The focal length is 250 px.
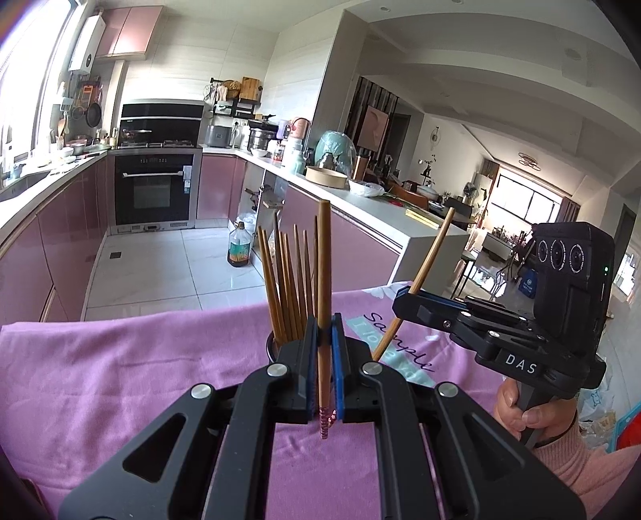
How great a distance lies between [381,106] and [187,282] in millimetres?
3752

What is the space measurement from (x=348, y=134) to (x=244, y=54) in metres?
1.954

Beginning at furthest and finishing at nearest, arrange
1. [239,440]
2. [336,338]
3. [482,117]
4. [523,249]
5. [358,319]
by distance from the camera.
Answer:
[523,249] > [482,117] > [358,319] > [336,338] > [239,440]

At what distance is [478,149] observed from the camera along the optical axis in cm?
486.2

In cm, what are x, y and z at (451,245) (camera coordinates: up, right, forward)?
(5.9, 57.7, 99.5)

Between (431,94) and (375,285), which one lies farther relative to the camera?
(431,94)

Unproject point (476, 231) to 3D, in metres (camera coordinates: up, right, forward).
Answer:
(0.543, 3.125, 4.275)

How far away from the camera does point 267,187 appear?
1.672m

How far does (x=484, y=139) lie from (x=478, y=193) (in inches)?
53.99

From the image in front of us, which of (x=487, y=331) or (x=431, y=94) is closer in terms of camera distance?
(x=487, y=331)

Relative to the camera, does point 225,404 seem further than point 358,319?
No

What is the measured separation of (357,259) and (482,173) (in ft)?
19.757

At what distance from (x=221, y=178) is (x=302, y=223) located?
130.8 centimetres

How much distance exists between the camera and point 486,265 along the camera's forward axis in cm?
364.1

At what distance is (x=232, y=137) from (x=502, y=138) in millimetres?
4617

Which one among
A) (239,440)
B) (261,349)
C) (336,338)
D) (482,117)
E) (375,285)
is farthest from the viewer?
(482,117)

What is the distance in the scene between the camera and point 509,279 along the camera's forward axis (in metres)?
3.445

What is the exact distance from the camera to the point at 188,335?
306mm

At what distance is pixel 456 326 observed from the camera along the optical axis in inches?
5.20

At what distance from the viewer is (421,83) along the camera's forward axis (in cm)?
272.9

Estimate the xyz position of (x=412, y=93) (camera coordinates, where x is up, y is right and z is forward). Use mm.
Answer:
(2845, 1554, 3361)

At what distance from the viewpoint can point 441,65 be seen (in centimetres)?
166.7

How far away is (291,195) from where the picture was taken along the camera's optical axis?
1333 millimetres
